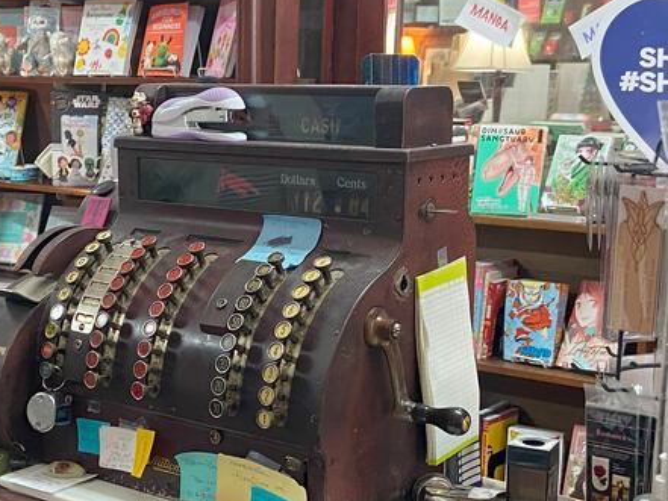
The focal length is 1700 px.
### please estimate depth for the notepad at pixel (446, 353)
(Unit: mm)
1971

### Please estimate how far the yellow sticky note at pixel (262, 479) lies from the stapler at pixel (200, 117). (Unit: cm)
47.4

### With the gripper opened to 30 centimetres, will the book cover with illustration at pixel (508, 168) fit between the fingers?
yes

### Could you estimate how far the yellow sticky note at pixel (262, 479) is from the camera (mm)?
1868

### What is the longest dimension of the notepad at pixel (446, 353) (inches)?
8.6

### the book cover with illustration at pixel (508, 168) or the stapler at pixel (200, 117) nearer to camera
stapler

